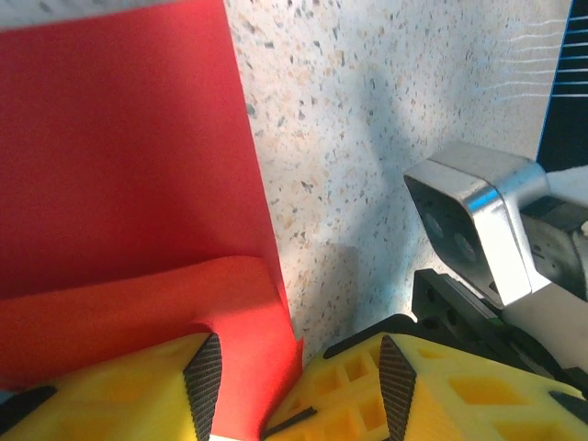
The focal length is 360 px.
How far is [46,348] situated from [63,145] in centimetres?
3.8

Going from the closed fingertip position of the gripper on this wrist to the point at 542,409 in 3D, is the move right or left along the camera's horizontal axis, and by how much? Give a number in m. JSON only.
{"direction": "right", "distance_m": 0.039}

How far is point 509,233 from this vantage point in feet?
0.307

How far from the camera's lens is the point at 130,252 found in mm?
75

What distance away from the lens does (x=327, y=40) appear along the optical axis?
11.0cm

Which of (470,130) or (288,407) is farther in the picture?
(470,130)

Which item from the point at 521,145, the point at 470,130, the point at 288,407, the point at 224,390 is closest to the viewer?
the point at 224,390

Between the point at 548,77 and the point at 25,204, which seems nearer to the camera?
the point at 25,204

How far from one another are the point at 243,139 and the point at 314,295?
0.070 metres

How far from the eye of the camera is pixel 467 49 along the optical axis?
0.206m

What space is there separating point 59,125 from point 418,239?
188 mm

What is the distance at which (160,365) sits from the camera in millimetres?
71

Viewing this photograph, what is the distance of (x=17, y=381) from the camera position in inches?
2.53

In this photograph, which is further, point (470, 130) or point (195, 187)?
point (470, 130)

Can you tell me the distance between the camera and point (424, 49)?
164 millimetres

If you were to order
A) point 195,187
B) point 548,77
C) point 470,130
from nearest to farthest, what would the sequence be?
point 195,187
point 470,130
point 548,77

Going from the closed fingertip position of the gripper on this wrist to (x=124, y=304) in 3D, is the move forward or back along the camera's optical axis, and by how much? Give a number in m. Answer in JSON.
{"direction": "back", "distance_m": 0.018}

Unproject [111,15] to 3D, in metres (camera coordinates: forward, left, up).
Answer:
(0.061, 0.032, 0.036)

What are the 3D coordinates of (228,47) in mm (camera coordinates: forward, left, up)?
(79, 15, 38)

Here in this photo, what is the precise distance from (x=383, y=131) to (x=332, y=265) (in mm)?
60

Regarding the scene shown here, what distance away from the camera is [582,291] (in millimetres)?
86

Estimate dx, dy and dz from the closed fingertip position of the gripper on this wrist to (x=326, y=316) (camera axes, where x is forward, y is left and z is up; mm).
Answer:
(52, -12, -5)

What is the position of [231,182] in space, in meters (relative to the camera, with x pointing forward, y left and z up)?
(0.087, 0.015, 0.009)

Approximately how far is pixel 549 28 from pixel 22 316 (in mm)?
521

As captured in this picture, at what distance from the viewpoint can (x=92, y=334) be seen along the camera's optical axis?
7.2 cm

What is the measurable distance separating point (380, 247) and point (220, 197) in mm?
105

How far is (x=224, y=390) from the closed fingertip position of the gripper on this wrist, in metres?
0.029
